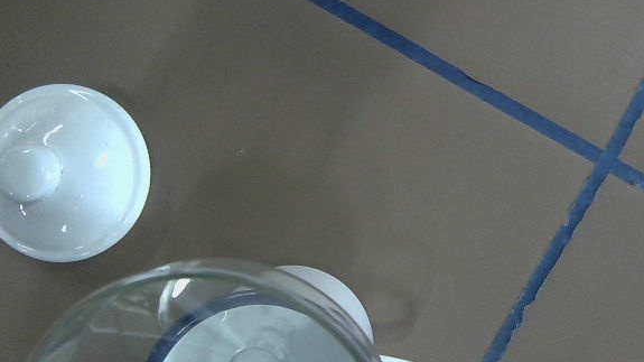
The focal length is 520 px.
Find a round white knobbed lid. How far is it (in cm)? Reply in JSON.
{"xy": [73, 149], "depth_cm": 31.2}
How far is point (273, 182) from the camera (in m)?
0.325
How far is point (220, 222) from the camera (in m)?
0.326
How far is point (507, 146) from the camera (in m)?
0.322
